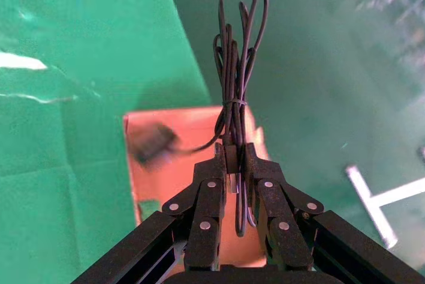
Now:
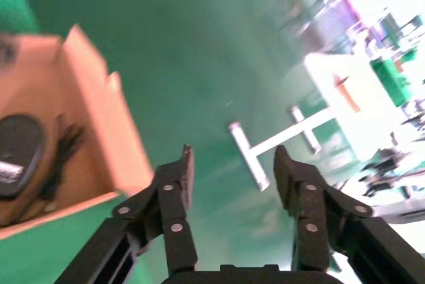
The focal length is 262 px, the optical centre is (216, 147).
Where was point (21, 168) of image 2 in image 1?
hidden
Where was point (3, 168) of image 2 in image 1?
hidden
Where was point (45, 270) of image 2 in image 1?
out of view
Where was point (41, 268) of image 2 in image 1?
out of view
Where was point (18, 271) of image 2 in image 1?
out of view
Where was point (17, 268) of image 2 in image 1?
out of view
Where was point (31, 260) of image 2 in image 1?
out of view
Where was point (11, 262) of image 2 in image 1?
out of view
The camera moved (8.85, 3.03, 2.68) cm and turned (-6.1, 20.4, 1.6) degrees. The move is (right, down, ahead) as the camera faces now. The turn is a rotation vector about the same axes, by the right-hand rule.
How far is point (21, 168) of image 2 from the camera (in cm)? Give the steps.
In image 1: hidden, so can't triangulate
Depth: about 32.3 cm
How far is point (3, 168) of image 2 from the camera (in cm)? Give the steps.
In image 1: hidden, so can't triangulate
Depth: about 31.3 cm
